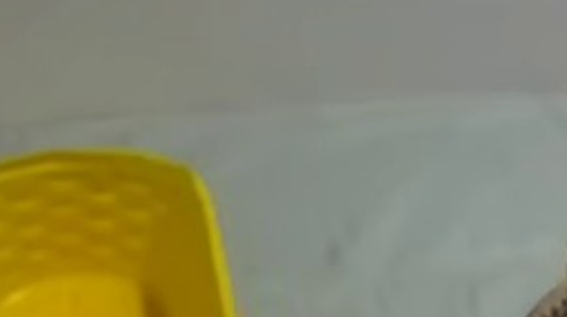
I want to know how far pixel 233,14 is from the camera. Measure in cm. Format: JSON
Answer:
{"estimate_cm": 65.8}
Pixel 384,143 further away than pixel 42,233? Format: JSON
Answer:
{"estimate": true}
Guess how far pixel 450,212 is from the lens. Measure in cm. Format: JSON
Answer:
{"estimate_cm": 62.4}
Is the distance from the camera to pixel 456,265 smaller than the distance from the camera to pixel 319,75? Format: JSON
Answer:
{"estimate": true}
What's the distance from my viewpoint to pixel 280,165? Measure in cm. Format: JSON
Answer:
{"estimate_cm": 65.5}
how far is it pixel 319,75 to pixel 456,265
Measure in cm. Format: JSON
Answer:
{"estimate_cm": 23.0}
